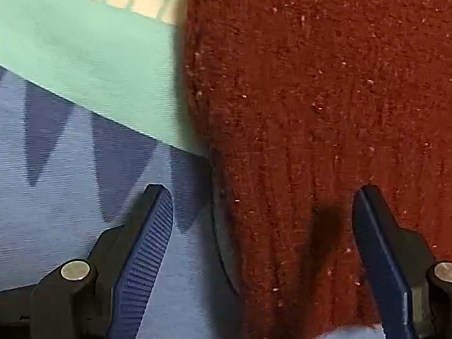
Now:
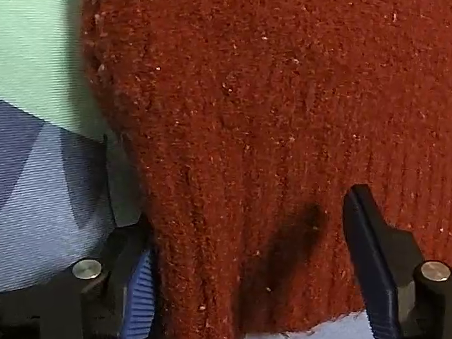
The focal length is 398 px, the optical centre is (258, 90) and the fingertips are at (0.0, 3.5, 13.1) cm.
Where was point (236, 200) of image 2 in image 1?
[327, 202]
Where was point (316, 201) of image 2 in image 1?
[396, 202]
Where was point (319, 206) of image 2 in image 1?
[399, 207]
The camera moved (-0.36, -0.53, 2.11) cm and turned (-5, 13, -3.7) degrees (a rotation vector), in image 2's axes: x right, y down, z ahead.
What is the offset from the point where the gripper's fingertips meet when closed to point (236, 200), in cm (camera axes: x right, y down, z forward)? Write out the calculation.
Match in image 1: (327, 202)
Lens distortion: small
Without the rotation = (327, 202) rotated by (5, -13, 3.7) degrees = (230, 165)
Parallax in y = 165 - 200 = -35 px
Pixels from centre = 165 - 90 = 75 px
Depth = (focal length * move down - pixels from centre * move ahead) / parallax = (398 * (-0.53) - 75 * 2.11) / (-35) = (-210.94 - 158.25) / (-35) = -369.19 / (-35) = 10.5 cm
Right of the camera = (x - centre x) * depth / focal length = (236 - 258) * 10.5 / 398 = -0.6 cm
Down from the camera = (y - centre y) * depth / focal length = (200 - 90) * 10.5 / 398 = 2.9 cm
From the fingertips = (right, down, depth) - fingertips = (-0.6, 2.9, 10.5) - (0.0, 3.5, 13.1) = (-0.6, -0.6, -2.6) cm
If I closed now, would that point be between the fingertips? maybe
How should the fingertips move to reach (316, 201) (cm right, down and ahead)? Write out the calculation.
Match in image 1: (396, 202)
Lens distortion: too large to triangulate
Depth by eye ~ 13.2 cm
Right of the camera = (x - centre x) * depth / focal length = (316 - 258) * 13.2 / 398 = 1.9 cm
Down from the camera = (y - centre y) * depth / focal length = (201 - 90) * 13.2 / 398 = 3.7 cm
From the fingertips = (right, down, depth) - fingertips = (1.9, 3.7, 13.2) - (0.0, 3.5, 13.1) = (1.9, 0.2, 0.1) cm
If I closed now, would that point be between the fingertips? maybe
